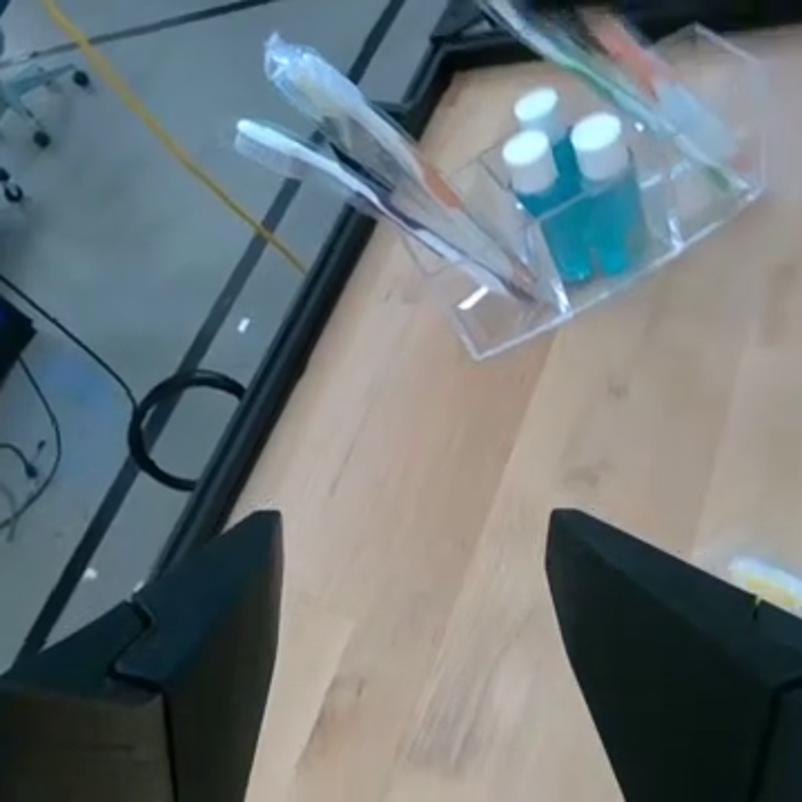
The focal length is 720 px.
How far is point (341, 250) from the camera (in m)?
0.502
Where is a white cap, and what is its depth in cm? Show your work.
Location: (602, 157)
Endpoints: (591, 114), (607, 179)
Apparent size = sqrt((607 - 591)**2 + (179 - 114)**2) = 67 px
True size ~ 3.1 cm
Distance = focal length * true size / apparent size = 720 * 3.1 / 67 = 33.3 cm
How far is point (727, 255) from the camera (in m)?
0.376
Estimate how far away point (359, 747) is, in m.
0.335
